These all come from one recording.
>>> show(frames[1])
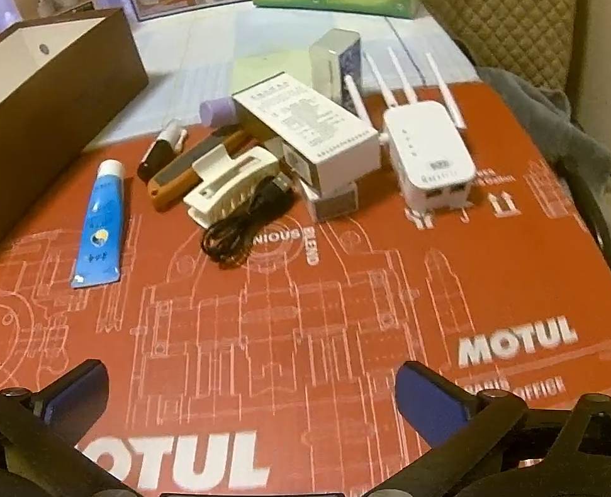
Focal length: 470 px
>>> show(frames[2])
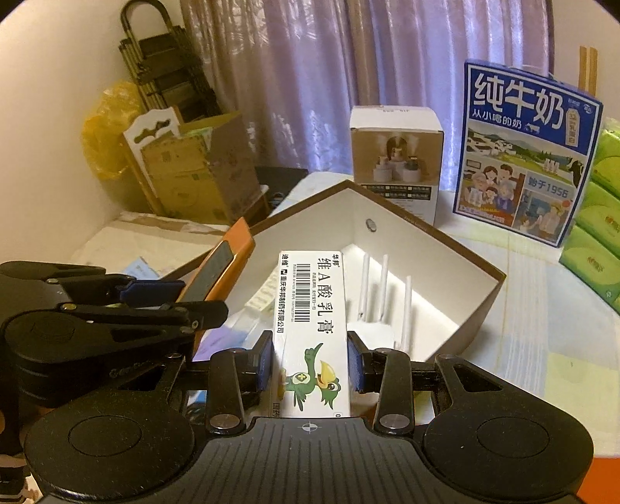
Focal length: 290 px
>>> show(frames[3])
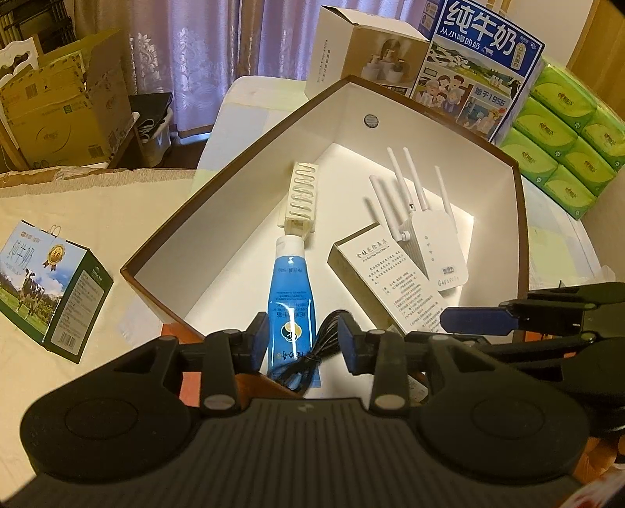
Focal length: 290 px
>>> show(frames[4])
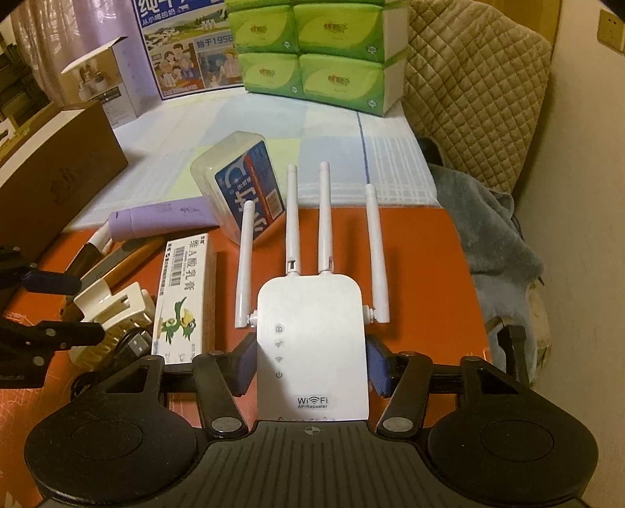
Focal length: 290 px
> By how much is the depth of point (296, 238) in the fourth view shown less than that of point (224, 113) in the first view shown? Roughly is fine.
279 millimetres
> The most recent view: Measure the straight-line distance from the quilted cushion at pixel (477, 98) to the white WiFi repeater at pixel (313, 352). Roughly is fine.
642 millimetres
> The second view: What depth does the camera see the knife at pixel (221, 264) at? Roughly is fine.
198 millimetres
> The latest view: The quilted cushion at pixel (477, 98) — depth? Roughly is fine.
477 millimetres
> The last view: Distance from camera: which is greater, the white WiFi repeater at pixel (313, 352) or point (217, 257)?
point (217, 257)
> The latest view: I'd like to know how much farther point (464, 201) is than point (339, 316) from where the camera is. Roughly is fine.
347 millimetres
